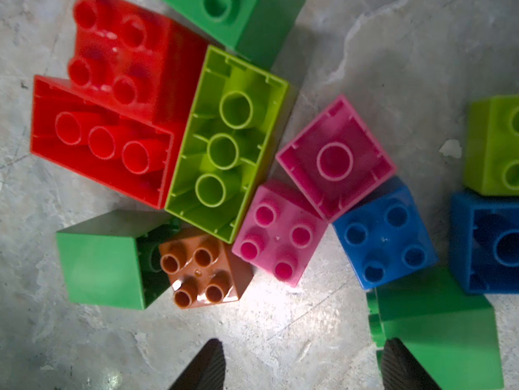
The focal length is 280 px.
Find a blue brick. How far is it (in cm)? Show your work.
Pixel: (508, 233)
Edge pixels: (506, 293), (513, 197)
Size in pixels = sqrt((513 - 506)^2 + (293 - 197)^2) = 96 px
Actual size: about 3.4 cm
Depth = focal length * actual size / size in pixels = 280 * 3.4 / 96 = 9.9 cm
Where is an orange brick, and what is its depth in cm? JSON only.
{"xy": [209, 274], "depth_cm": 12.6}
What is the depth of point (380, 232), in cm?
11.0
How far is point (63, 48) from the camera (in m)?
0.133
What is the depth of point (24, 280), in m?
0.168
